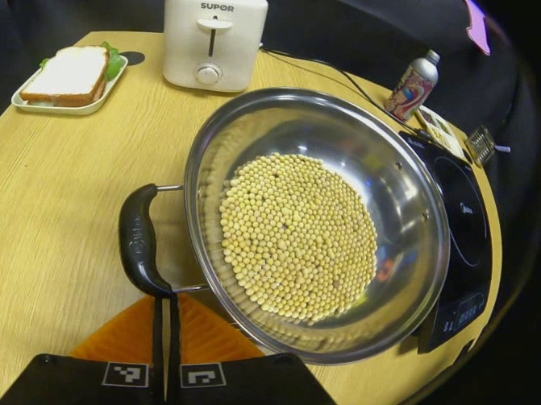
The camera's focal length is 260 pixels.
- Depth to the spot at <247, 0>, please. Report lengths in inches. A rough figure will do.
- 8 inches
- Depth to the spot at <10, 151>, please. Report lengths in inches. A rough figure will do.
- 6 inches
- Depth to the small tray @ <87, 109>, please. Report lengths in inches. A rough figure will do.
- 8 inches
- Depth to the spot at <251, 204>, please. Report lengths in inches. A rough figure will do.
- 9 inches
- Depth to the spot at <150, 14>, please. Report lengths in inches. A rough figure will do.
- 14 inches
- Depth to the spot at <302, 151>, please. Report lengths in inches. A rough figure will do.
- 11 inches
